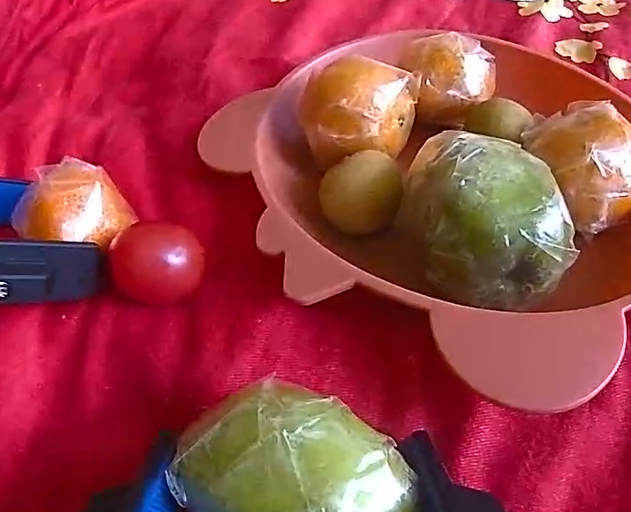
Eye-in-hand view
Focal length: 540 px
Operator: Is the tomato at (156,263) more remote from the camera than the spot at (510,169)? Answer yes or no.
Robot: Yes
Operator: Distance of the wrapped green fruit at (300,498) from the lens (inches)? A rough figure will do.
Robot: 3
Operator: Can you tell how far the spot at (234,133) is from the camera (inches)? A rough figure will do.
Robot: 7
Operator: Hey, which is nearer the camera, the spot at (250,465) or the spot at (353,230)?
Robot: spot at (250,465)
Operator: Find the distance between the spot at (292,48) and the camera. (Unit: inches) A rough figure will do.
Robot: 9
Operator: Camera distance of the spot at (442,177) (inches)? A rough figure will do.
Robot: 5
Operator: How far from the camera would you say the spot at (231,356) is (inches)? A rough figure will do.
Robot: 6
